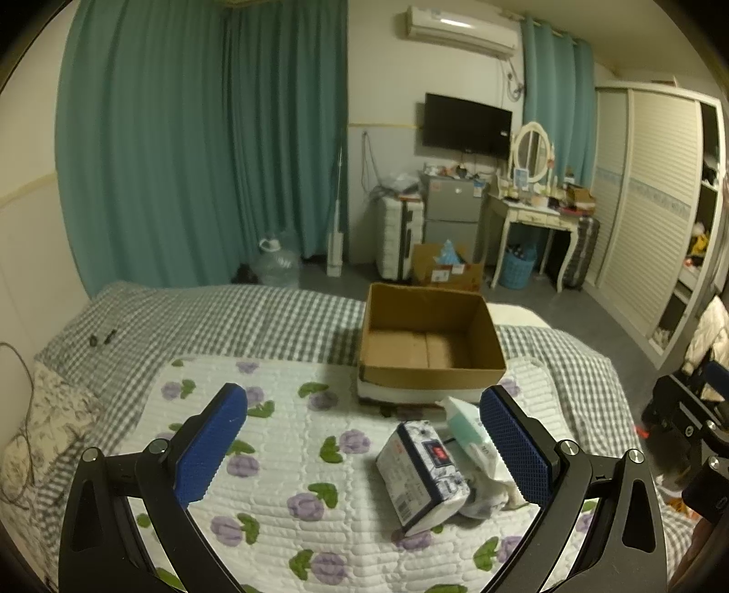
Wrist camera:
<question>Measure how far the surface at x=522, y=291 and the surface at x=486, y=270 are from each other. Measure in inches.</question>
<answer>It comes to 14.0 inches.</answer>
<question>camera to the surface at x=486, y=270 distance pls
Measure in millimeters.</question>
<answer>It's roughly 2178 millimeters from the lens.</answer>
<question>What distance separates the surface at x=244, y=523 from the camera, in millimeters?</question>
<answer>Depth: 243 millimeters.</answer>
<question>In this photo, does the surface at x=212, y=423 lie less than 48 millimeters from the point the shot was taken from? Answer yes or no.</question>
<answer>No</answer>
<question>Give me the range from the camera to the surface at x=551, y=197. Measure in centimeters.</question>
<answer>The surface at x=551, y=197 sits about 174.9 centimeters away.</answer>
